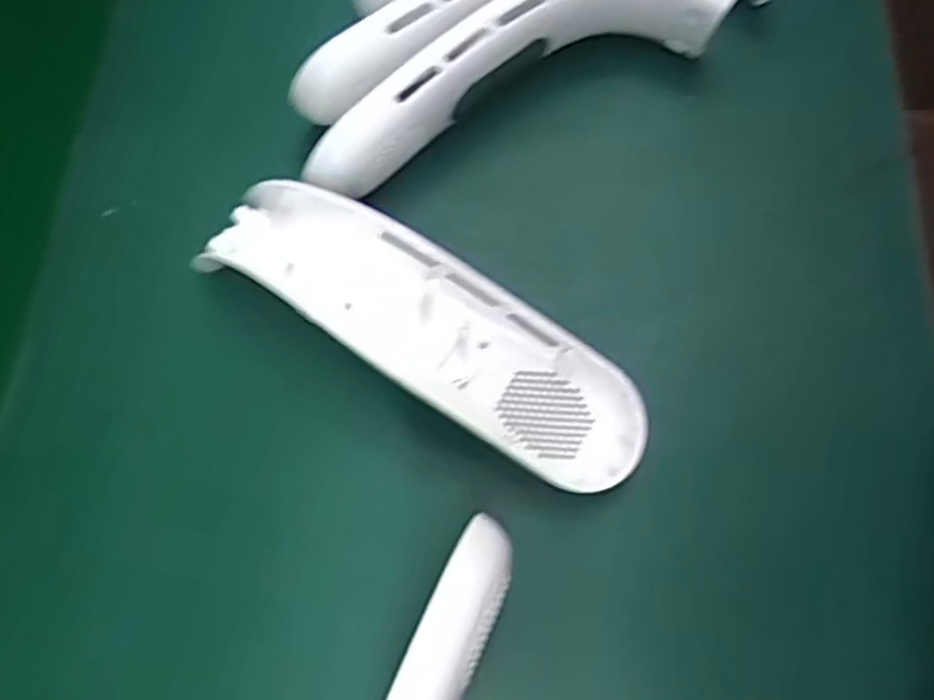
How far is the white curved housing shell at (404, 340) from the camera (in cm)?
31.4
